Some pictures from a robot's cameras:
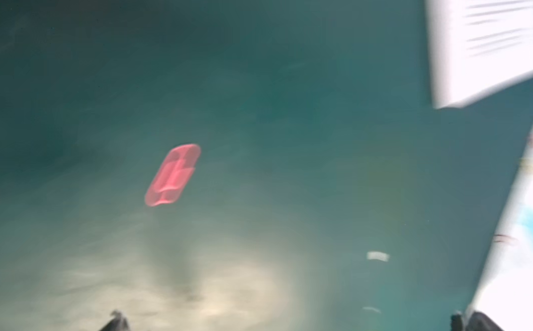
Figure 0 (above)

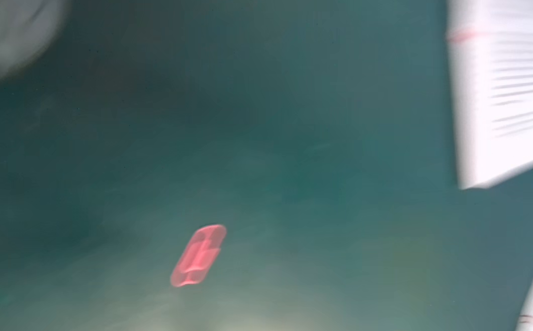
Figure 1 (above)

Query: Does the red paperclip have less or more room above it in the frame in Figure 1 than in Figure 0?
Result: more
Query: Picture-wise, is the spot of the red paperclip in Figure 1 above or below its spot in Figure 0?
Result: below
